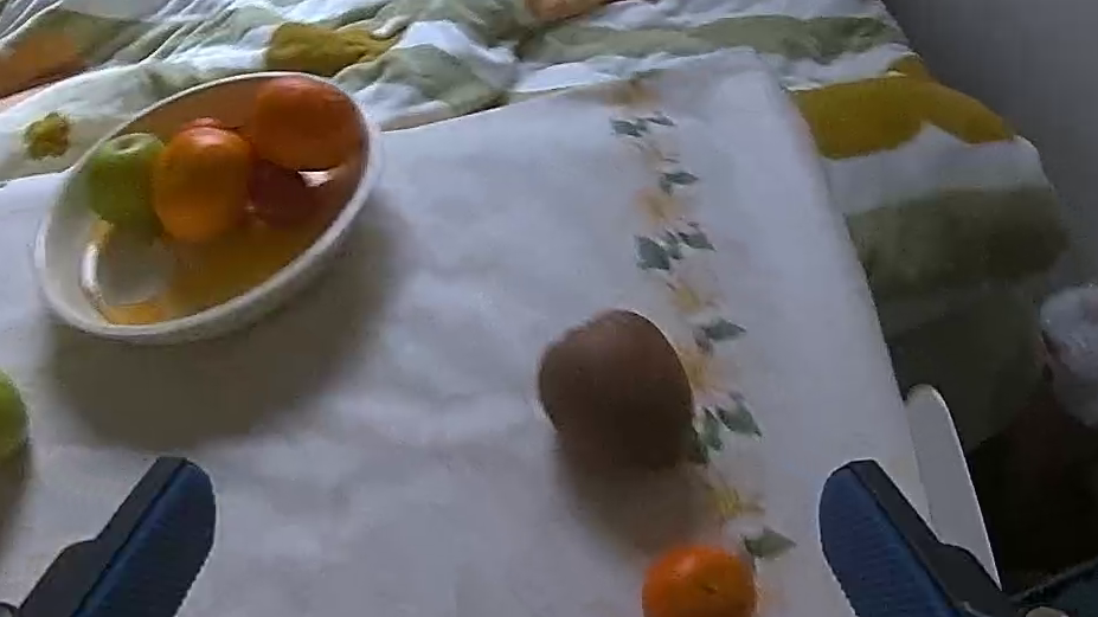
The bowl at pixel x=156, y=289 would vanish from the frame earliest under a pan in which direction, left or right? Answer: right
Should someone behind the camera, looking the same way, grab the bowl at pixel x=156, y=289 with their right or left hand to avoid reaching across their body? Answer: left
